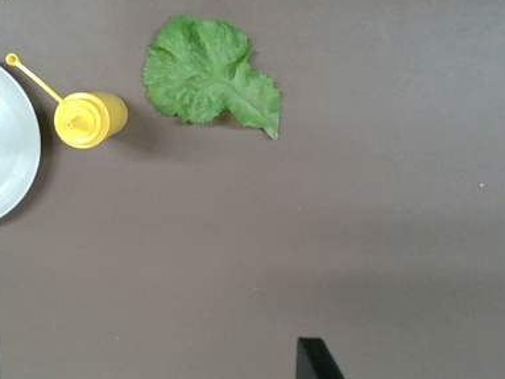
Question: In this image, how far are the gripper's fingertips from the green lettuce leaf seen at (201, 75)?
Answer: About 16.7 inches

